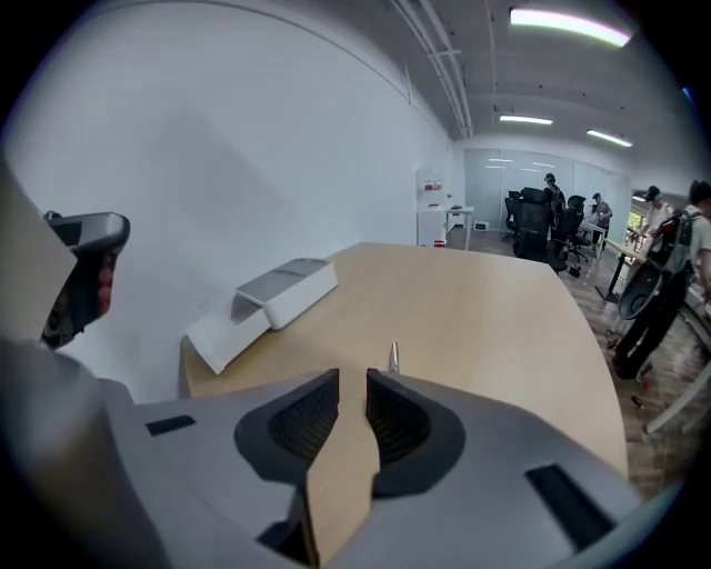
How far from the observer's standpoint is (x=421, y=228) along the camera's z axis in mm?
1757

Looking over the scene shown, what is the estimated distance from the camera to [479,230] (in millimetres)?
3762

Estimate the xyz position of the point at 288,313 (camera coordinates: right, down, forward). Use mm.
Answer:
(-162, 63, 386)

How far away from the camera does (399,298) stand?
0.43m

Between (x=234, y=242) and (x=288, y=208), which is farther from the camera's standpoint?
(x=288, y=208)

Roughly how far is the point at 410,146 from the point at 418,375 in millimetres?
1995

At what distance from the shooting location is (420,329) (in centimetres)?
32.6

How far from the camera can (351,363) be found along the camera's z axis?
0.913 ft

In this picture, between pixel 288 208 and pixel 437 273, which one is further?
pixel 288 208

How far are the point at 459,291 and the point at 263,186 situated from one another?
733mm

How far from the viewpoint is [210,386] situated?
24.6 cm

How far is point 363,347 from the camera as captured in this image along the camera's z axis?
0.31 metres

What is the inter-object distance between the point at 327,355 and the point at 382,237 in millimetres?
1102

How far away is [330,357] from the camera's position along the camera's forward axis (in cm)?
29.7

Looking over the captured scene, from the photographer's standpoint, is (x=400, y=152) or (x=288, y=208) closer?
(x=288, y=208)

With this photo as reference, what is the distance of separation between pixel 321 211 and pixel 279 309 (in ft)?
1.85

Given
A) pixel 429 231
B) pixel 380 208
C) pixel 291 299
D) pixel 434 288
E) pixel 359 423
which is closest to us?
pixel 359 423

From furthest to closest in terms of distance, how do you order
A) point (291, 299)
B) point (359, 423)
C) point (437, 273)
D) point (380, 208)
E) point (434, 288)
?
point (380, 208)
point (437, 273)
point (434, 288)
point (291, 299)
point (359, 423)

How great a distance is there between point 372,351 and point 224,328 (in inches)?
15.73

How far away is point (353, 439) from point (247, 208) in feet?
2.22

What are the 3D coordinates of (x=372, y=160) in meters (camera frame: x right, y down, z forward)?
(0.116, -0.853, 0.966)

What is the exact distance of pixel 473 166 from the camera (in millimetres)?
3179

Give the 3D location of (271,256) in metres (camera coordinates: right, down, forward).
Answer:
(-0.326, -0.123, 0.608)
